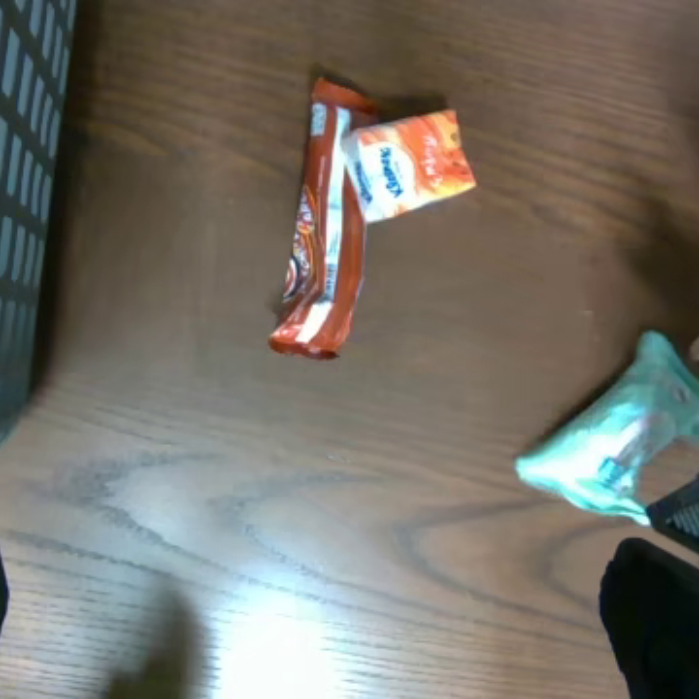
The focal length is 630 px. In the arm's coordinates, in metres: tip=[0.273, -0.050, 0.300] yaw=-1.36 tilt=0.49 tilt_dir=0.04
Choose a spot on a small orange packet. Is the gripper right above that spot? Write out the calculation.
Small orange packet: at (408, 171)
Spot straight below the gripper: (253, 414)
Gap right in the image: about 0.086 m
Gap up in the image: about 0.144 m
Image right, in the arm's axes = (cos(yaw), sin(yaw)) = (cos(-1.36), sin(-1.36)) = (0.209, -0.978)
Image up, in the arm's axes = (-sin(yaw), cos(yaw)) = (0.978, 0.209)
Move = gap right * image right + gap up * image up = 0.086 * (0.209, -0.978) + 0.144 * (0.978, 0.209) = (0.159, -0.054) m
New position = tip + move = (0.273, -0.050) + (0.159, -0.054) = (0.432, -0.104) m
Distance to move = sqrt(0.159^2 + (-0.054)^2) = 0.168 m
Lined up (within 0.02 m)? 0.168 >= 0.02, so no
